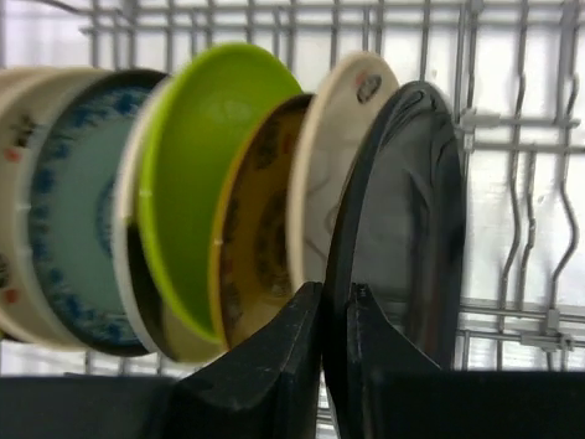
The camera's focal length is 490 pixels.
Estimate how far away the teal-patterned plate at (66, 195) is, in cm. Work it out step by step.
Real size ≈ 11.7 cm
Edges: (78, 337), (94, 84)
Size in the image = √((94 - 78)² + (337 - 84)²) = 254 px
Distance from the camera = focal length × real size / size in the image = 490 × 11.7 / 254 = 22.6 cm
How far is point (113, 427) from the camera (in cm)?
3.2
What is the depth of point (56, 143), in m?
0.21
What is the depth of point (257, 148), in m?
0.20
